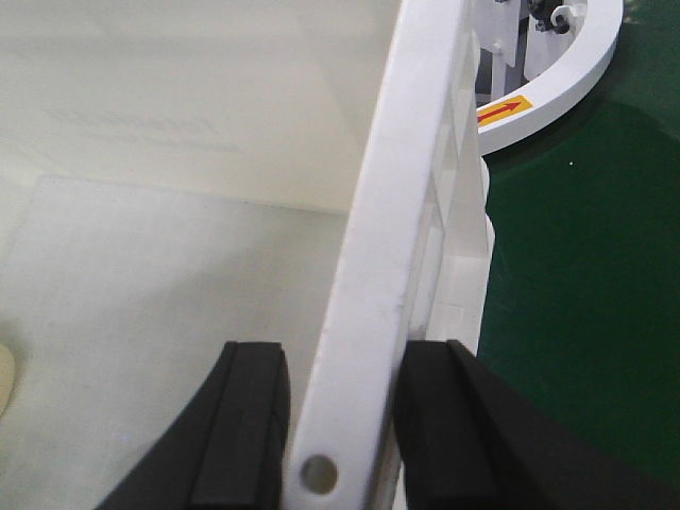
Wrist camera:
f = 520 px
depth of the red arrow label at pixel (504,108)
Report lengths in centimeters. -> Approximately 52.0 cm.
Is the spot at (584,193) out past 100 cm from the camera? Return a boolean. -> false
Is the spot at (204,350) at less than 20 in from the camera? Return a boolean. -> true
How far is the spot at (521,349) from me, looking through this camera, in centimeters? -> 42.1 cm or so.
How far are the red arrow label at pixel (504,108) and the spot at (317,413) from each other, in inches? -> roughly 19.1 in
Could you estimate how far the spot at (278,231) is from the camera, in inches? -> About 14.6 in from the camera.
